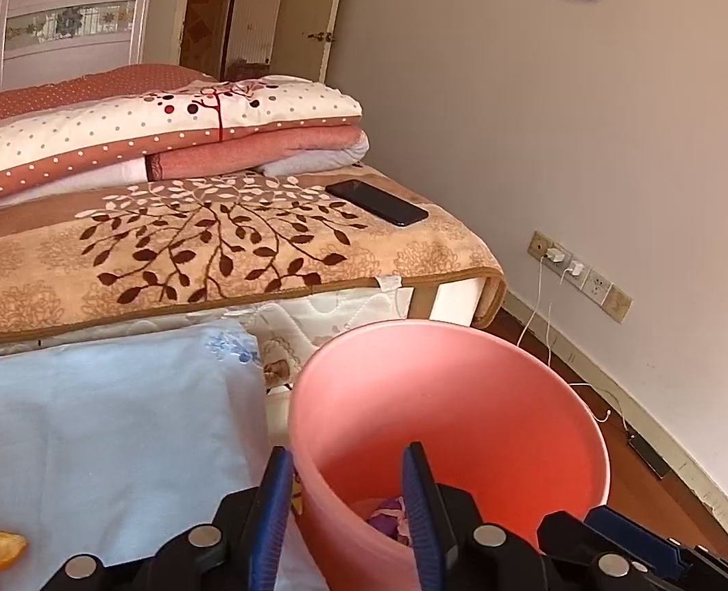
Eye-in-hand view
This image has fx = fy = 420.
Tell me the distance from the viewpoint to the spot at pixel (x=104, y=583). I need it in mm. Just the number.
55
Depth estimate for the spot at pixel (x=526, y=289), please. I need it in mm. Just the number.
1441
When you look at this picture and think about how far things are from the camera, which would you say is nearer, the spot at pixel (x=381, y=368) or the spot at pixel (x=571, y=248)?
spot at pixel (x=381, y=368)
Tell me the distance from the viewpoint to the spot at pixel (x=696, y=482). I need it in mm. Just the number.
856
